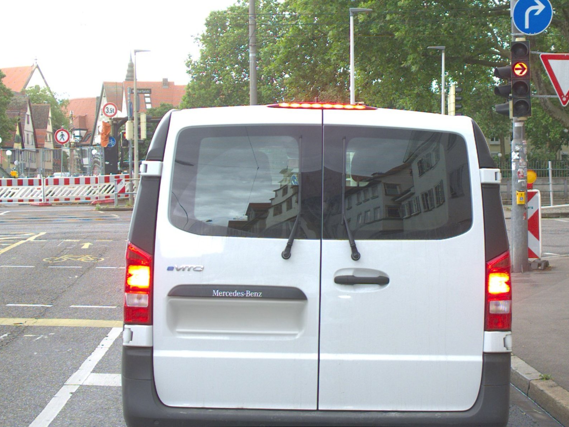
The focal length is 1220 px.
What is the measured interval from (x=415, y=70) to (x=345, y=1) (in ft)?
16.1

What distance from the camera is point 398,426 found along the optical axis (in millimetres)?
5451

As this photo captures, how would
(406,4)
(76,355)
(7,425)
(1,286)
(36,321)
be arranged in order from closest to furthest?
1. (7,425)
2. (76,355)
3. (36,321)
4. (1,286)
5. (406,4)

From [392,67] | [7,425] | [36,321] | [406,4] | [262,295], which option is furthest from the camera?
[392,67]

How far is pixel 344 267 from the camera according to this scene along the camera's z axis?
5429mm

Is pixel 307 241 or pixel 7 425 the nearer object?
pixel 307 241

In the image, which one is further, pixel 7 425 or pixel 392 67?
pixel 392 67

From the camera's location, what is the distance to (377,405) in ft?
18.0

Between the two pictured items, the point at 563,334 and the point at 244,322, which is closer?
the point at 244,322

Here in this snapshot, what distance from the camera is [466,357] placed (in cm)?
550

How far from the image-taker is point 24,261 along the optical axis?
19.0 meters

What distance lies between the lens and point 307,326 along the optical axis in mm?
5449

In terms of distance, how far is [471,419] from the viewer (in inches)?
216

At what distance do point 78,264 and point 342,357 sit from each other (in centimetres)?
1375

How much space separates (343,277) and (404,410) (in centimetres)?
67

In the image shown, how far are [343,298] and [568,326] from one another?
6.87m

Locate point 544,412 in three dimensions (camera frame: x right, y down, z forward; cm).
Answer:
(178, 135, 829)

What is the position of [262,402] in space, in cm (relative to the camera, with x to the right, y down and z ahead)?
(-10, 84, 546)

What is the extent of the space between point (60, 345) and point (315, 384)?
18.9 ft

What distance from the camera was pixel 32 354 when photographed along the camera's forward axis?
408 inches

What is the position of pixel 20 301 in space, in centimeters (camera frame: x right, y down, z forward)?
(-300, 100, 1387)

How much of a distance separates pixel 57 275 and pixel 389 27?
26909mm

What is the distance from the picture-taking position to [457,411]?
18.0ft
